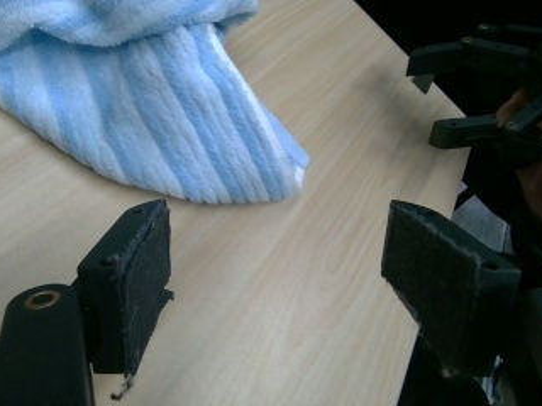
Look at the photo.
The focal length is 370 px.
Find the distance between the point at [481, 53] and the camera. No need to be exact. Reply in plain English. That's 0.30 metres.
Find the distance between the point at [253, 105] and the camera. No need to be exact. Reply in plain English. That's 0.17 metres.
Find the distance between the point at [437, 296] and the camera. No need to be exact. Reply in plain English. That's 0.08 metres.
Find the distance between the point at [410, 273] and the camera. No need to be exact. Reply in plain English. That's 0.09 metres.
